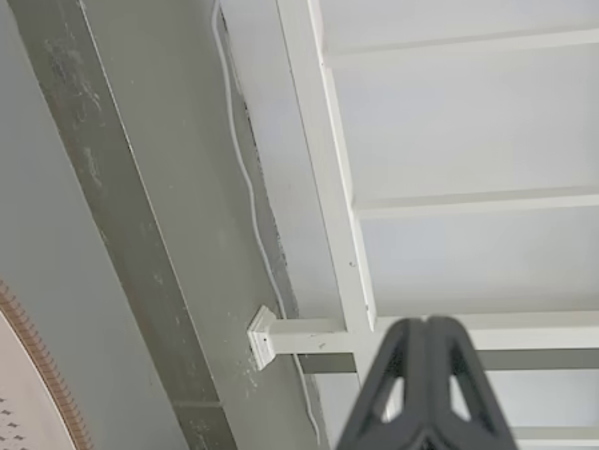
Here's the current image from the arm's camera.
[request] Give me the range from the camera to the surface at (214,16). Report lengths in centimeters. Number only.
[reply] 97.0
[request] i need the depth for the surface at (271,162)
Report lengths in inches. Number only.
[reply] 44.0
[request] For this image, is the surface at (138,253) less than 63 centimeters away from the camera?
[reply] no
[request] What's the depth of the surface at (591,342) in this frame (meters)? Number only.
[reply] 0.828
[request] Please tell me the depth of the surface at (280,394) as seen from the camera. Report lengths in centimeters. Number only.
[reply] 108.0
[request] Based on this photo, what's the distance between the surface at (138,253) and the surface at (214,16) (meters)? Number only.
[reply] 0.369
